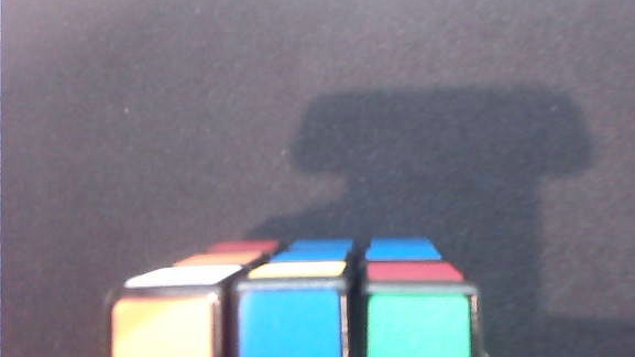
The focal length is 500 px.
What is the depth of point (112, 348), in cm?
7.6
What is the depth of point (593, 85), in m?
0.136
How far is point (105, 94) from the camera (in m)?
0.172
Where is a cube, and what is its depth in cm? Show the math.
Location: (167, 311)
Edges: (109, 333), (222, 333)
Apparent size = 222 − 109 = 113 px
Actual size ≈ 1.8 cm
Distance from the camera = focal length × actual size ÷ apparent size = 500 × 1.8 ÷ 113 = 8.0 cm
